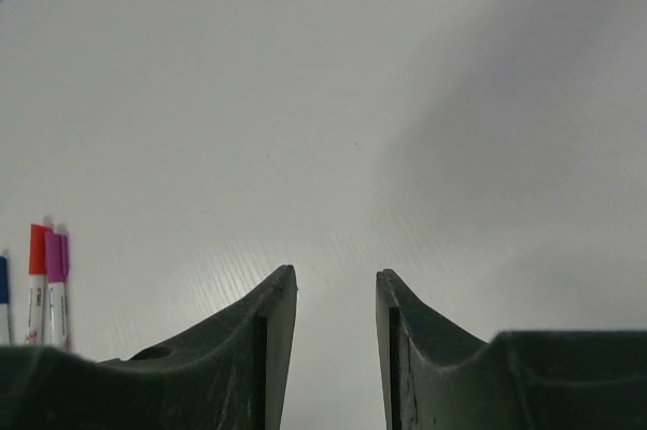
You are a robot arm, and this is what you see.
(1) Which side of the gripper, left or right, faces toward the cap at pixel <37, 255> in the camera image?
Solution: Left
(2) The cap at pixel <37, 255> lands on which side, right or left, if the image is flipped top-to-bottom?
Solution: Left
